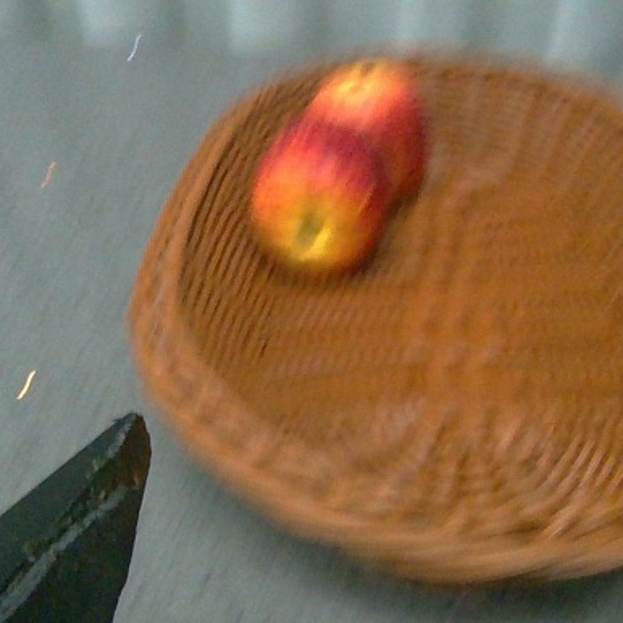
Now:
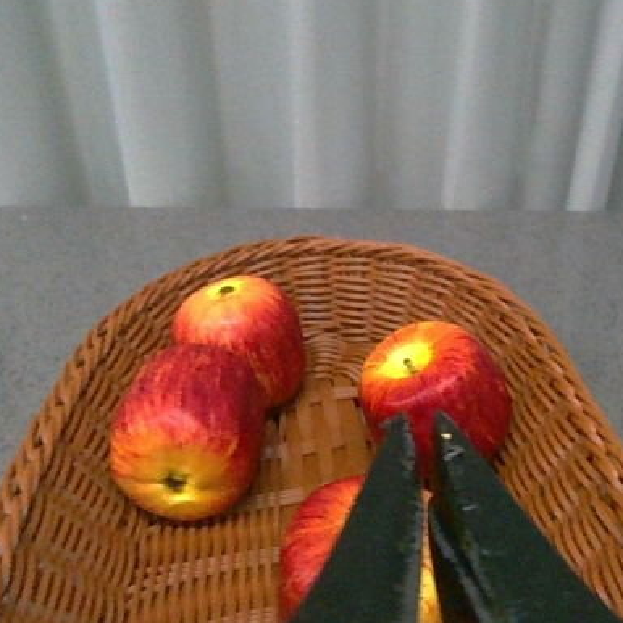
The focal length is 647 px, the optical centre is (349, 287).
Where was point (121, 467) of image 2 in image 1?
[261, 214]
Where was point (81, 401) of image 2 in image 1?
[223, 165]
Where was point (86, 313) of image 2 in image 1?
[202, 128]
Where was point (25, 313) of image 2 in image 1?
[145, 125]
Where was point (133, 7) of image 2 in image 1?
out of view
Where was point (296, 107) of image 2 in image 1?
out of view
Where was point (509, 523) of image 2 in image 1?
on the gripper
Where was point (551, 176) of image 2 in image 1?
out of view
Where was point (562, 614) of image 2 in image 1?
on the gripper
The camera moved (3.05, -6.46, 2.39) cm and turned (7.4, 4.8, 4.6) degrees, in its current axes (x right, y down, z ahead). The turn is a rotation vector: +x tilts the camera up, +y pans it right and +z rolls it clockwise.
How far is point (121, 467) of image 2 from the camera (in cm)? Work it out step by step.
In image 1: (261, 214)
Lens distortion: small
Corrected for the turn = (261, 214) rotated by (-7.4, -4.8, -4.6) degrees = (203, 307)
Shift in y = 307 - 467 = -160 px
Pixels from centre = 307 - 287 = 20 px
Depth = (focal length · move down - pixels from centre · move ahead) / shift = (647 · (-6.46) - 20 · 2.39) / (-160) = (-4179.62 - 47.8) / (-160) = -4227.42 / (-160) = 26.4 cm
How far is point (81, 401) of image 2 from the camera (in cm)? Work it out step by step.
In image 1: (223, 165)
Lens distortion: small
Corrected for the turn = (223, 165) rotated by (-7.4, -4.8, -4.6) degrees = (162, 261)
Shift in y = 261 - 401 = -140 px
Pixels from centre = 261 - 287 = -26 px
Depth = (focal length · move down - pixels from centre · move ahead) / shift = (647 · (-6.46) - (-26) · 2.39) / (-140) = (-4179.62 - (-62.14)) / (-140) = -4117.48 / (-140) = 29.4 cm
